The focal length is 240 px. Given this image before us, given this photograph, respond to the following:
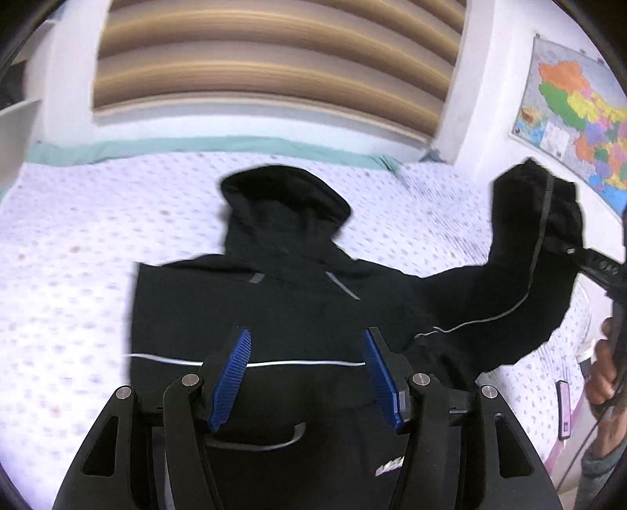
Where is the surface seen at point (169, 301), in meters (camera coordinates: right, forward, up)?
(-0.183, 0.279, -0.045)

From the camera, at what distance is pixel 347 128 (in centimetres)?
82.6

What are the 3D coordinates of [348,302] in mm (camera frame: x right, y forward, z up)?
(61, 360, -53)

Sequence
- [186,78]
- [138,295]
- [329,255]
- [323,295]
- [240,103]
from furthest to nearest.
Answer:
[240,103] > [186,78] > [329,255] > [323,295] > [138,295]

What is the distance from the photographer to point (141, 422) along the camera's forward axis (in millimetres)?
55

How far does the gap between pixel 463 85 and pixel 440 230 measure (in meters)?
0.71

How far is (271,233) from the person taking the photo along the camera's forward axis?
0.42m

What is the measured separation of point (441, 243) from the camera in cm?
60.7

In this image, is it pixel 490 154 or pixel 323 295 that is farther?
pixel 490 154

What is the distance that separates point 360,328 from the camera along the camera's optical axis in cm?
32.7

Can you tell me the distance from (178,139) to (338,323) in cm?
78.8

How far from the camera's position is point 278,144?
0.78m

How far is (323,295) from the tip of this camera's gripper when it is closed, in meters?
0.23

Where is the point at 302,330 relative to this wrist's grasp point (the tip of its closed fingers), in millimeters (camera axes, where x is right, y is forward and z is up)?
(-8, 174, -47)

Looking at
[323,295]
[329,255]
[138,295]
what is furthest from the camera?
[329,255]

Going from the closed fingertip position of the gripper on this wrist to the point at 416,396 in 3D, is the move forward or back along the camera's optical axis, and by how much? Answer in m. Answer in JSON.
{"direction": "back", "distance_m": 0.063}

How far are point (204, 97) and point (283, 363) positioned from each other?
31.75 inches

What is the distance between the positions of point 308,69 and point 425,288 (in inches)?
30.03

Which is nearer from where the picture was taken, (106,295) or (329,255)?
(106,295)

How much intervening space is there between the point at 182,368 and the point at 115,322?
0.14m

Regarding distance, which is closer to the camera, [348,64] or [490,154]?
[348,64]

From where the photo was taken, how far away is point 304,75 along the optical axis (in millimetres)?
628

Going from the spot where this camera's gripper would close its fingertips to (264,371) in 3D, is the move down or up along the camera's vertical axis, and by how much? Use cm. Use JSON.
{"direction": "down", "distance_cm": 8.2}

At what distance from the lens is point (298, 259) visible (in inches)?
15.94

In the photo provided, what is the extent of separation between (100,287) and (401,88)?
1.10 meters

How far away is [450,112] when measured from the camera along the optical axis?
0.76 m

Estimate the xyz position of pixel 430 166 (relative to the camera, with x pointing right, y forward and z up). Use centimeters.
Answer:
(46.8, 78.7, 38.7)
